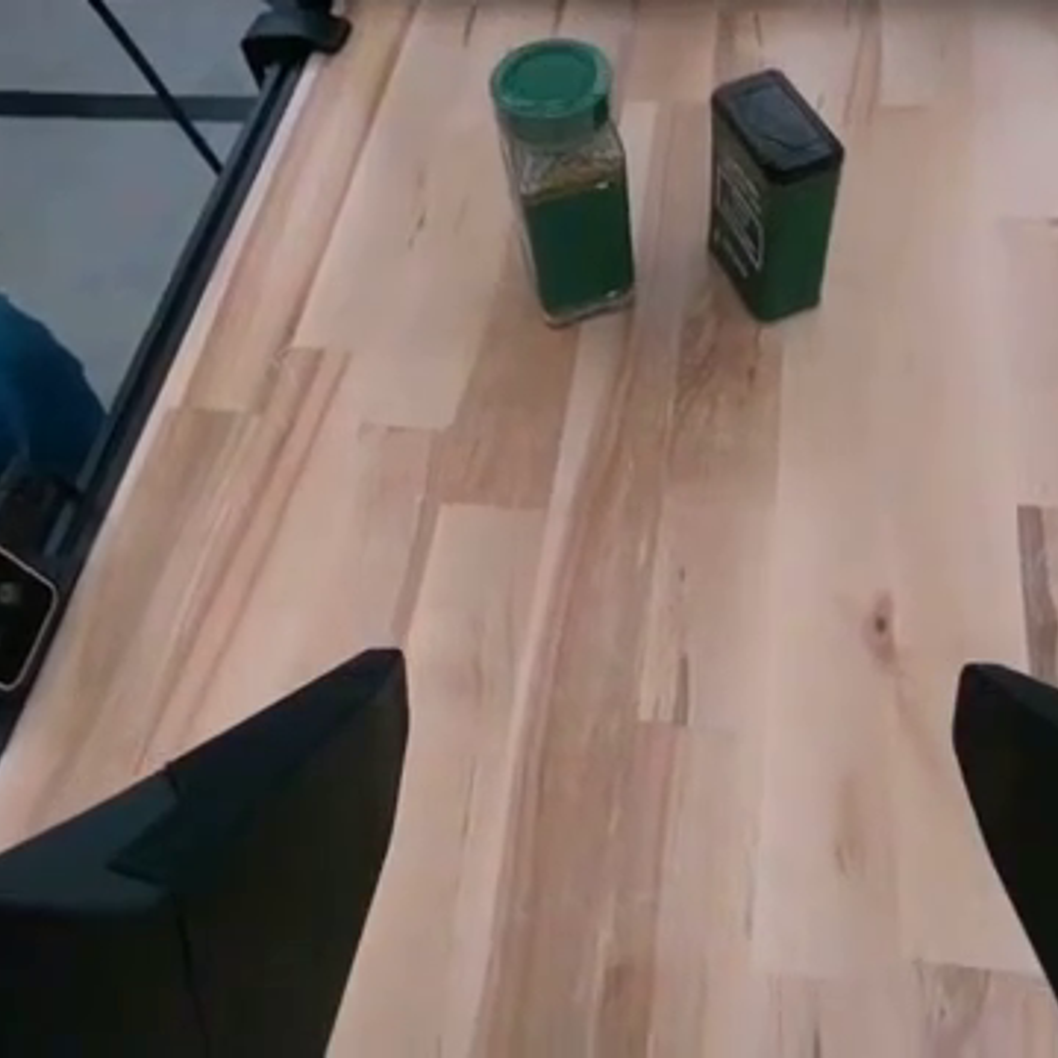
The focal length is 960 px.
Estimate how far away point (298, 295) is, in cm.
44.9
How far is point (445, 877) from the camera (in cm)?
31.5
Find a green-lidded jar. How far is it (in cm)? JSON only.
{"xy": [551, 83], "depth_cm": 34.5}
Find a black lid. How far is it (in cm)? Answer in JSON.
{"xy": [759, 104], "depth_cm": 36.4}
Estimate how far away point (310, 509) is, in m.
0.389
